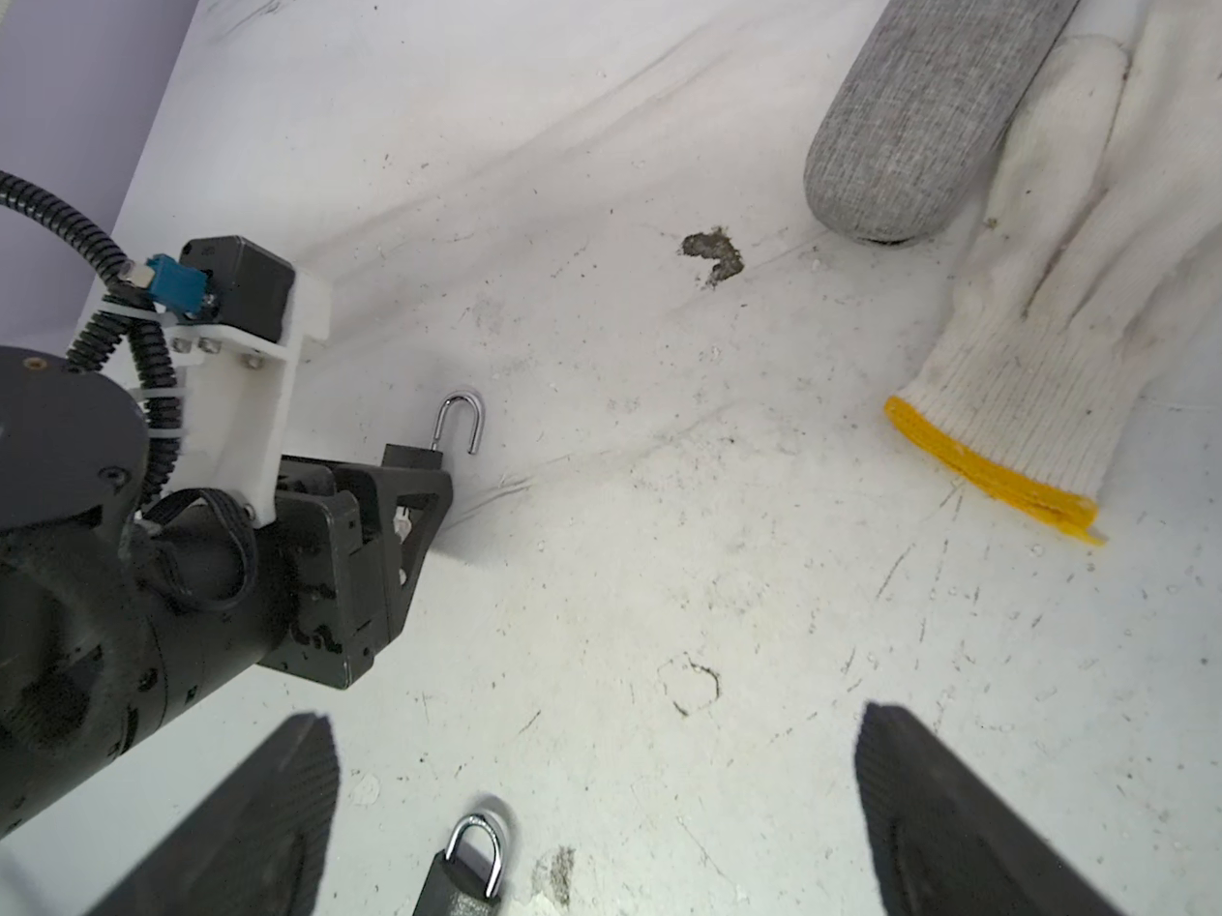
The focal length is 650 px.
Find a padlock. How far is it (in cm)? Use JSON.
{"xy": [455, 914], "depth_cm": 25.3}
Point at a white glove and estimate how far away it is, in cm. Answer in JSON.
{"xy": [1099, 265], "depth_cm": 21.1}
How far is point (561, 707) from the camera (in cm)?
26.9
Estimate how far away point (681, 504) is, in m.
0.27
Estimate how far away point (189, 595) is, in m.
0.20
